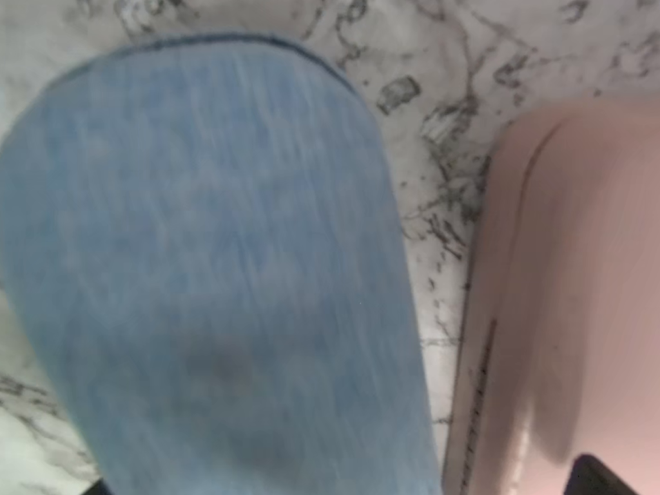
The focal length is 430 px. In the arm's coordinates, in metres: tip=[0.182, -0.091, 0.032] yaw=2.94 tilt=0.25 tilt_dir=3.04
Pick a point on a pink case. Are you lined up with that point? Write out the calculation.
Pink case: at (640, 275)
Going straight down, the gripper lands at: (325, 395)
Offset right in the image ≈ 0.054 m
Offset up in the image ≈ 0.046 m
Image right, in the arm's axes = (cos(yaw), sin(yaw)) = (cos(2.94), sin(2.94)) = (-0.980, 0.200)
Image up, in the arm's axes = (-sin(yaw), cos(yaw)) = (-0.200, -0.980)
Move = offset right · image right + offset up · image up = 0.054 · (-0.980, 0.200) + 0.046 · (-0.200, -0.980) = (-0.062, -0.034) m
New position = tip + move = (0.182, -0.091) + (-0.062, -0.034) = (0.120, -0.125) m
Distance to move = √((-0.062)² + (-0.034)²) = 0.071 m
Lined up (within 0.02 m)? 0.071 ≥ 0.02, so no
